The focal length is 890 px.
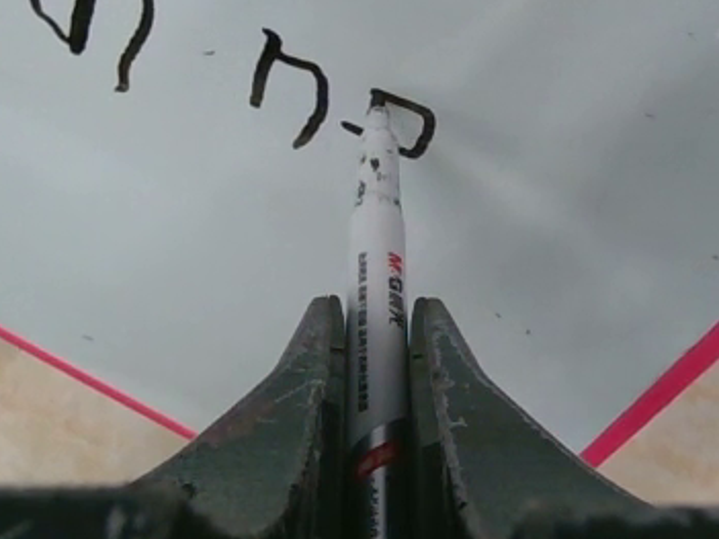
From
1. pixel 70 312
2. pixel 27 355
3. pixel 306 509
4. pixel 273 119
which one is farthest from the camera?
pixel 27 355

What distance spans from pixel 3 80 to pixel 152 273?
7.2 centimetres

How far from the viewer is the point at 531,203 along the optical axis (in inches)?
7.25

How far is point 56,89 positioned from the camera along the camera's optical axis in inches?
9.02

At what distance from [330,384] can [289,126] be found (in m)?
0.11

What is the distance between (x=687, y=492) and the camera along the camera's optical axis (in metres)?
0.36

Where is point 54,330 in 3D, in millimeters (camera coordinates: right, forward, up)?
(-111, 333, -22)

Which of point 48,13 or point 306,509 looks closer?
point 306,509

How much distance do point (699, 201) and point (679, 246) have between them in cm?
1.3

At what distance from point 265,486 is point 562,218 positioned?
12.3cm

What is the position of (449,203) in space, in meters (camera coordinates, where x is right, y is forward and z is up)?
(0.020, 0.195, 0.015)

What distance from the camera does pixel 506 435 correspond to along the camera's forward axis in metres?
0.09

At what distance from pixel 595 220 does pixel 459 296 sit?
4.7cm

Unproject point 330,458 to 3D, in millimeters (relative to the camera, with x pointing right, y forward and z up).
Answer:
(-2, 83, -17)

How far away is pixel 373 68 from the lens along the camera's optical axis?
0.18m

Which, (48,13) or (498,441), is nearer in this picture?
(498,441)

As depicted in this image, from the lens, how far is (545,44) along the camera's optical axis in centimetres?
15.5

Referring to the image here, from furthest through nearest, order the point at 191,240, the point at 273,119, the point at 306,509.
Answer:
the point at 191,240 → the point at 273,119 → the point at 306,509

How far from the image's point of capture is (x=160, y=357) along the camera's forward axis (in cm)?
31.2

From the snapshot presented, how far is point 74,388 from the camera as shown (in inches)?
15.18

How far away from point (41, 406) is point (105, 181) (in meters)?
0.17

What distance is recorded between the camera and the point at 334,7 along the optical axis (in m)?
0.17

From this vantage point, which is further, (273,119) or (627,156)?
(273,119)
